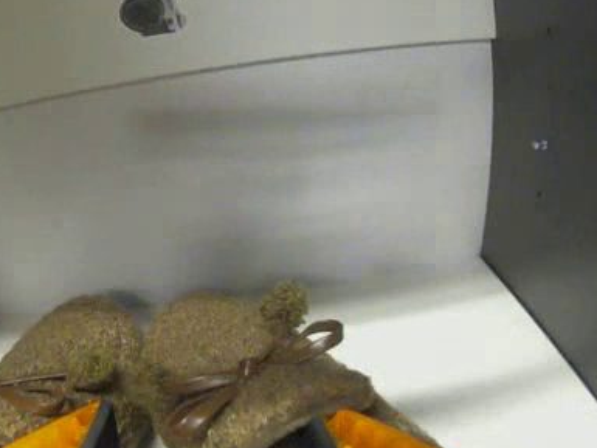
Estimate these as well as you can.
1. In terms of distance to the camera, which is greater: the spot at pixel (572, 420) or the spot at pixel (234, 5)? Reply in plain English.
The spot at pixel (234, 5).
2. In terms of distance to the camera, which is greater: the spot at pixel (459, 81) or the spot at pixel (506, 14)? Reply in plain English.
The spot at pixel (459, 81).
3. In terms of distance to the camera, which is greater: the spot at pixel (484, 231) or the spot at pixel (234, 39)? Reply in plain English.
The spot at pixel (484, 231).
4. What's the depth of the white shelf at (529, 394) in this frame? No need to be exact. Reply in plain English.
Depth: 212 millimeters.
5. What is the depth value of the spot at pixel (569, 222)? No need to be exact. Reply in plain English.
215 millimeters, roughly.
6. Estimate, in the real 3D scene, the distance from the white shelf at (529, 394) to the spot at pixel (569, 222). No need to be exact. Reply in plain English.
approx 92 millimeters
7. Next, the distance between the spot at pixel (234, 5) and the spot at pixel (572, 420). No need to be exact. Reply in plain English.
Best guess: 277 millimeters.
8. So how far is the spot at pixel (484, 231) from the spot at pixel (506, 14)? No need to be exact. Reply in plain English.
Close to 152 millimeters.
